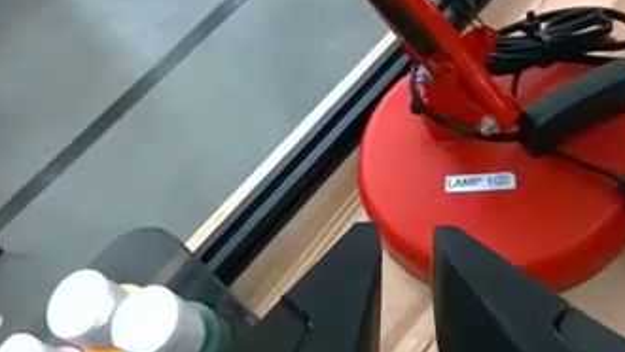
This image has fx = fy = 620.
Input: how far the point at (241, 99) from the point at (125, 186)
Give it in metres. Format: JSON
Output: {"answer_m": 0.38}
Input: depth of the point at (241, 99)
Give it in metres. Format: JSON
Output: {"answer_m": 1.67}
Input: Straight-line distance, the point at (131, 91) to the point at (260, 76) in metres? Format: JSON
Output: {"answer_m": 0.42}
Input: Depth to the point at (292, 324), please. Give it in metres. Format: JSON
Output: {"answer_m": 0.07}
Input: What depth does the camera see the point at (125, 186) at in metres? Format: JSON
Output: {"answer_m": 1.64}
